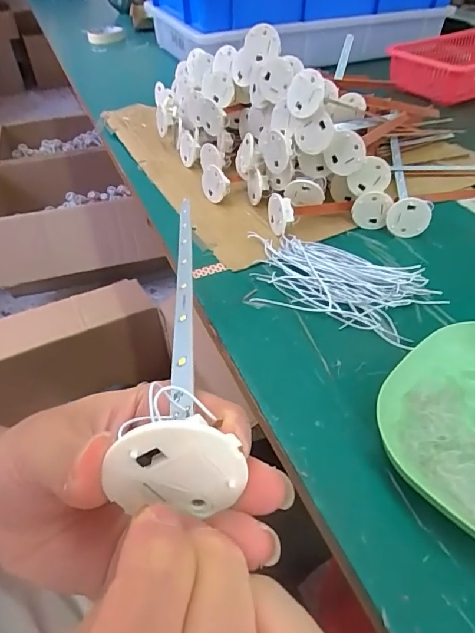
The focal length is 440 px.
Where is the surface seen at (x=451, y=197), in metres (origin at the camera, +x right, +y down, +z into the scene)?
(0.234, -0.130, 0.475)

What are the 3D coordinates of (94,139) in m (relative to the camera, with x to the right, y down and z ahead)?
(-0.733, -0.906, 2.233)

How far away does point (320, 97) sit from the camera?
1.254 ft

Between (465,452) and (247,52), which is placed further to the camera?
(247,52)

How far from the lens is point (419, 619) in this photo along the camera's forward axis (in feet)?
0.66

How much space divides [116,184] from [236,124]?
1.40 metres

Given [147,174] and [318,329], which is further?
[147,174]

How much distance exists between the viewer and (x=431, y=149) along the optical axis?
574 millimetres

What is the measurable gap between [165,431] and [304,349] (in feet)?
0.73

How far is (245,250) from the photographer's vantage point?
0.41m

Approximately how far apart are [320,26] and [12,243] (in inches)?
44.15

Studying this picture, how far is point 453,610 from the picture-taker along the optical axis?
204 mm

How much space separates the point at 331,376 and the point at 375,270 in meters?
0.12

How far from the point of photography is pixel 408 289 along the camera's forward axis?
0.36 meters

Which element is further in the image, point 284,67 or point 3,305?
point 3,305

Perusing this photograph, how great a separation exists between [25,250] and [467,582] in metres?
1.51

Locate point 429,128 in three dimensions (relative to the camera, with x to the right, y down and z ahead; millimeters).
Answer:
(264, -258, 597)

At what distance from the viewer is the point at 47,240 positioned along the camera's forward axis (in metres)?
1.44

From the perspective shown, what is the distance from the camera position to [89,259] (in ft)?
4.77

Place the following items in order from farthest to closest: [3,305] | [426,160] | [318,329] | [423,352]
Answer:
[3,305] → [426,160] → [318,329] → [423,352]

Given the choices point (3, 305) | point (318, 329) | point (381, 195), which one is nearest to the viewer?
point (318, 329)

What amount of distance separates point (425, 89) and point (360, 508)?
2.813 ft

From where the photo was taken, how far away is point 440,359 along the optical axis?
0.29m
